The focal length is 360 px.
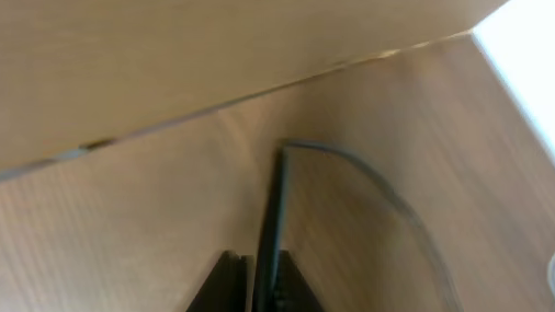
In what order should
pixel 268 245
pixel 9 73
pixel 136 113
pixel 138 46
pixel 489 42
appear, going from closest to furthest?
pixel 9 73 < pixel 138 46 < pixel 136 113 < pixel 268 245 < pixel 489 42

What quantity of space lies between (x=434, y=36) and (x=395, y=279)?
0.881 ft

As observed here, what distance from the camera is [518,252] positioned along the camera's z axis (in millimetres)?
354

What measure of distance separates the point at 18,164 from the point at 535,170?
48.6cm

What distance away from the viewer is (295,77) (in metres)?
0.32

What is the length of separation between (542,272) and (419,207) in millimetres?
139

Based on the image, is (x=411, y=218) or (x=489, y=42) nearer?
(x=411, y=218)

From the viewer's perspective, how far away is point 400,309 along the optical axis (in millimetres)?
297

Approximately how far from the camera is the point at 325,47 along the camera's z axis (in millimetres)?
292

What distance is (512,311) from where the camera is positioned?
331 mm

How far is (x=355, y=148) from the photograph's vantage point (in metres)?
0.33

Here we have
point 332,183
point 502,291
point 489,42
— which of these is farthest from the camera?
point 489,42

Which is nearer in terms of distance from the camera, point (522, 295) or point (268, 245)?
point (268, 245)

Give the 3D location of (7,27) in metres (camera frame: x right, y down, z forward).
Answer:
(-0.104, -0.049, 0.128)

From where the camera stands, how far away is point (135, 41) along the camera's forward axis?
171 millimetres

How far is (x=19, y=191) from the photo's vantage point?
234 millimetres

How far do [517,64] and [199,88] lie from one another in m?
0.38

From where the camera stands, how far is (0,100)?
0.541 feet

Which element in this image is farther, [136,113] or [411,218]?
[411,218]

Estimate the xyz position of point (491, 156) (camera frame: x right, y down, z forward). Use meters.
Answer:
(0.224, 0.000, 0.386)

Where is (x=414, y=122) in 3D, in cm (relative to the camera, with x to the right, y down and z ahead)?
(13.7, -3.5, 36.6)

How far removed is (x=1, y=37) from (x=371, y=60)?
0.32 m

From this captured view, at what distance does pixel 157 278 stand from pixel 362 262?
0.532 ft
